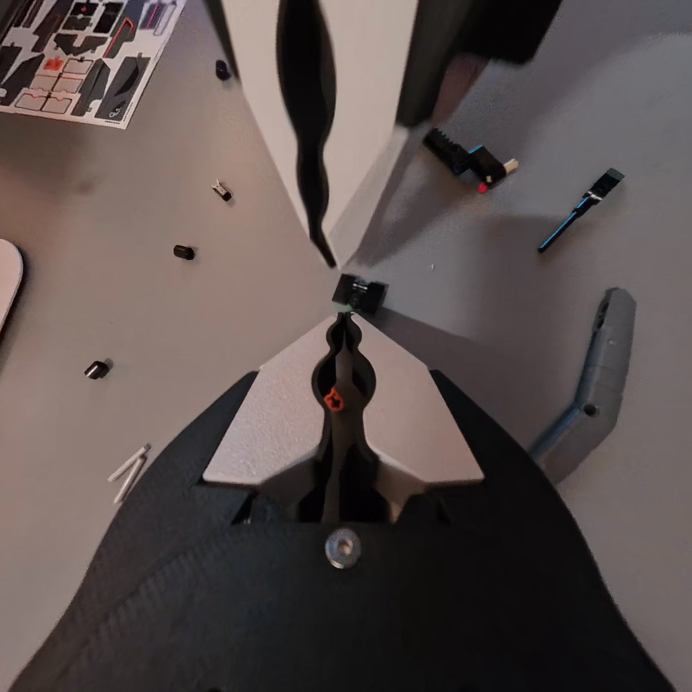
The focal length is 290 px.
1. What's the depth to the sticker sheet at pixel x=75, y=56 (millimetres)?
225 millimetres or so.
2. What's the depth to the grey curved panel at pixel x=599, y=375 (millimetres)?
127 millimetres or so.
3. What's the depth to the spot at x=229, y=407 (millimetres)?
82 millimetres or so.
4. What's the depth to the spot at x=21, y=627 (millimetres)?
143 millimetres or so.
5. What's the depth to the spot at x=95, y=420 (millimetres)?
161 millimetres or so.
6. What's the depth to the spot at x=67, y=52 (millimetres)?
227 millimetres or so.
